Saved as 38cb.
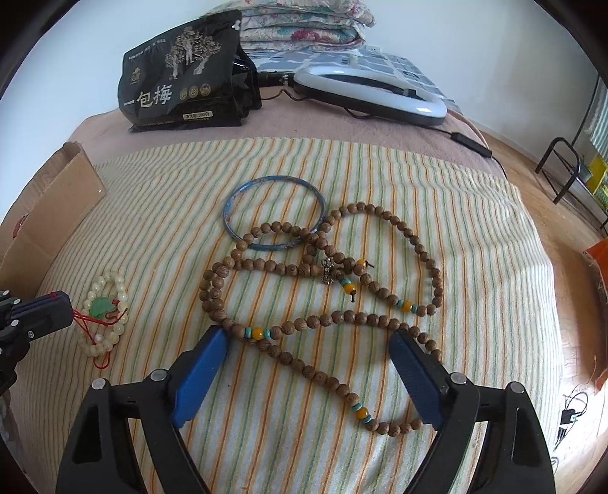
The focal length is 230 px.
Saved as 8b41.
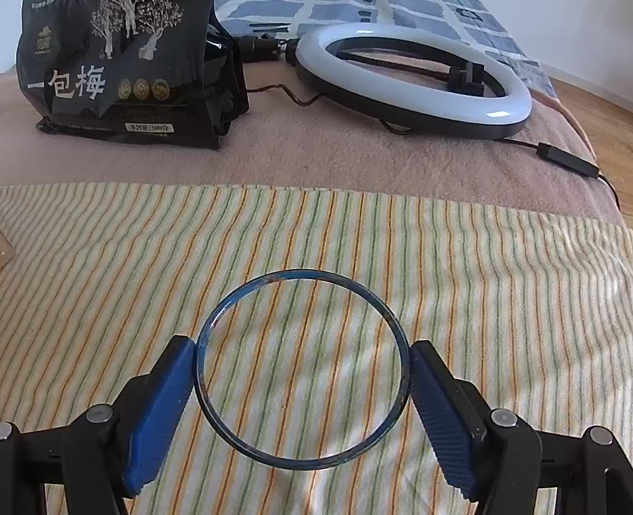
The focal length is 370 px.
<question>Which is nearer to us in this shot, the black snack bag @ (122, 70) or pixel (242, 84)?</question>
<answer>The black snack bag @ (122, 70)</answer>
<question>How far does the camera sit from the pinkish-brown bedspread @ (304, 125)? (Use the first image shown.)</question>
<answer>0.231 m</answer>
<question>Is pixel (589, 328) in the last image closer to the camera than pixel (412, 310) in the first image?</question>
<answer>No</answer>
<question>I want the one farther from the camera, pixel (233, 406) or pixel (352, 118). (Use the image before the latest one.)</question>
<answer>Pixel (352, 118)</answer>
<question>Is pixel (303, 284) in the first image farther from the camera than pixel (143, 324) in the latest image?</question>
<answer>No</answer>
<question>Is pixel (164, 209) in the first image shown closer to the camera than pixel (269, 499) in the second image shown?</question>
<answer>No</answer>
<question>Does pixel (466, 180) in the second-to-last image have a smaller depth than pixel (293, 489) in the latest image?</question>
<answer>No</answer>
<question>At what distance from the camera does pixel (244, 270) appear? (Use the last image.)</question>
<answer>0.196 m</answer>
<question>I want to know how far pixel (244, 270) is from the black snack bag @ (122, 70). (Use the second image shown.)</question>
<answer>0.192 m</answer>
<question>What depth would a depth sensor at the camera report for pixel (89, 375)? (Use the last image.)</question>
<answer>0.153 m</answer>
